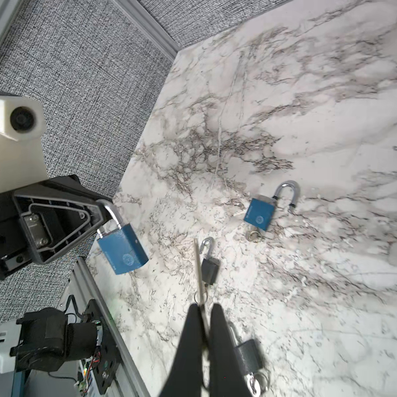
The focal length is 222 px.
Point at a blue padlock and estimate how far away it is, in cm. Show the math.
Pixel: (122, 253)
Edges: (98, 244), (131, 226)
Apparent span = √((131 - 98)² + (244 - 226)²) = 38 px
True span ≈ 3.3 cm
Depth = focal length · true span / apparent span = 222 · 3.3 / 38 = 19.3 cm
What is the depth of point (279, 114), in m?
0.36
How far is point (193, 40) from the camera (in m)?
0.70
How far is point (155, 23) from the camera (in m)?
0.73
